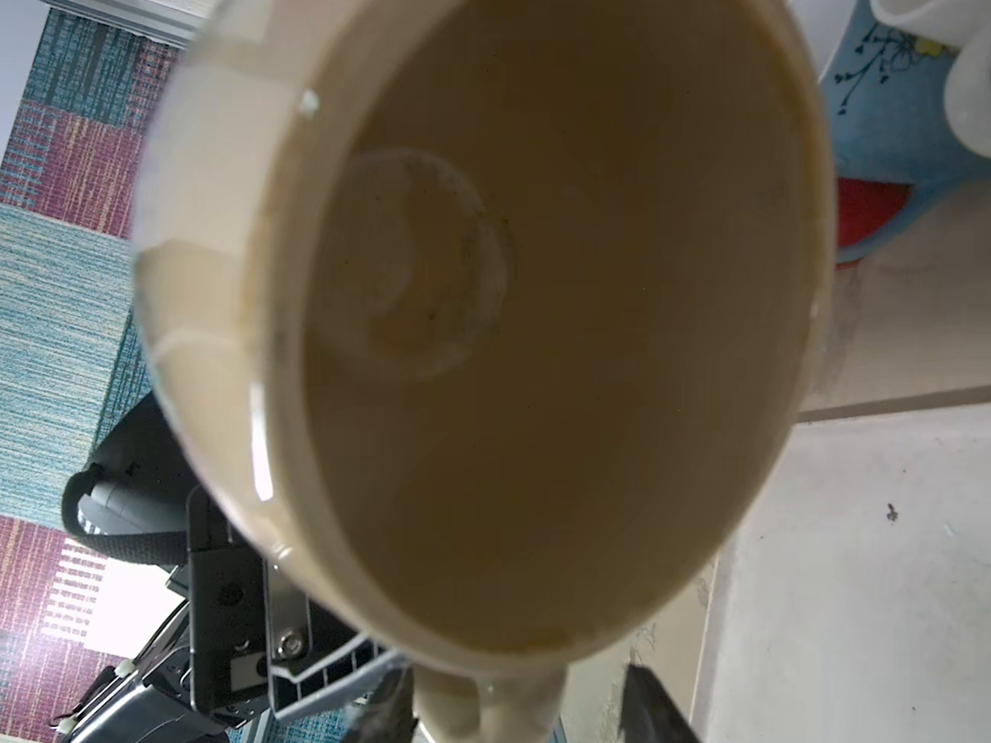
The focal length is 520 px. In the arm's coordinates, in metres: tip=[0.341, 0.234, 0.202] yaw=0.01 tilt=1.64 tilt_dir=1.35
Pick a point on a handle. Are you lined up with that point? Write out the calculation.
Handle: pixel (487, 720)
Spot straight below the gripper: (511, 688)
Offset right in the picture ~ -0.003 m
Offset up in the picture ~ -0.004 m
Picture right, in the arm's axes = (cos(yaw), sin(yaw)) = (cos(0.01), sin(0.01)) = (1.000, 0.010)
Picture up, in the arm's axes = (-sin(yaw), cos(yaw)) = (-0.010, 1.000)
Move = offset right * picture right + offset up * picture up = -0.003 * (1.000, 0.010) + (-0.004) * (-0.010, 1.000) = (-0.003, -0.004) m
Target = tip + move = (0.341, 0.234) + (-0.003, -0.004) = (0.338, 0.230) m
Length of the move = sqrt((-0.003)**2 + (-0.004)**2) = 0.005 m
Lined up (within 0.02 m)? 0.005 < 0.02, so yes
